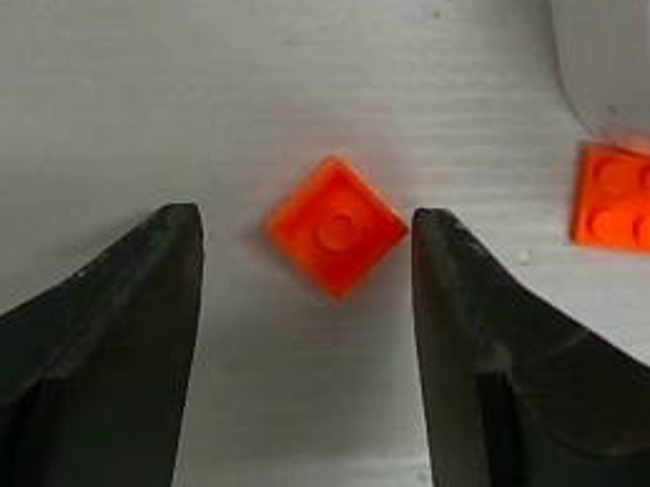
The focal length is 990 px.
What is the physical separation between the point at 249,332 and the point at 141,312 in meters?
0.052

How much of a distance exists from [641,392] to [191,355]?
79 mm

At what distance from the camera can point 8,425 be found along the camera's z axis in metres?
0.073

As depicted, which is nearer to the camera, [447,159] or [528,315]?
[528,315]

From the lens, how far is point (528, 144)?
0.160 metres

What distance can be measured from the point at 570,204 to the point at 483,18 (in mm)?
34

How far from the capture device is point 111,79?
0.496 feet

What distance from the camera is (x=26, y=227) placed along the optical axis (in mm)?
154

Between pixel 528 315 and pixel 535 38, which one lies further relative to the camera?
pixel 535 38

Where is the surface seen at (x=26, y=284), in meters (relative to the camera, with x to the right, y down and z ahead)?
(-0.046, 0.006, 0.156)

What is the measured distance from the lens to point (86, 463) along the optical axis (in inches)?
3.49

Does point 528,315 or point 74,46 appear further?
point 74,46

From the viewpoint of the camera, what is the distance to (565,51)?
0.151 m

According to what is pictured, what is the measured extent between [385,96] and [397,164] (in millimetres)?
11

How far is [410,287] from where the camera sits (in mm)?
162

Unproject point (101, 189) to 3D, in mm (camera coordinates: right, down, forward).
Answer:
(-35, -9, 154)

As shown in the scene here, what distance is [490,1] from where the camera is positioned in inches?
6.09

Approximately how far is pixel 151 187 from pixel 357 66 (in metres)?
0.038

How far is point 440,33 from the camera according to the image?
0.508 ft

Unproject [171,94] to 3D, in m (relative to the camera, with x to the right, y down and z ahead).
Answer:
(-0.024, -0.023, 0.153)

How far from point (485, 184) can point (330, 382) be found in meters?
0.041
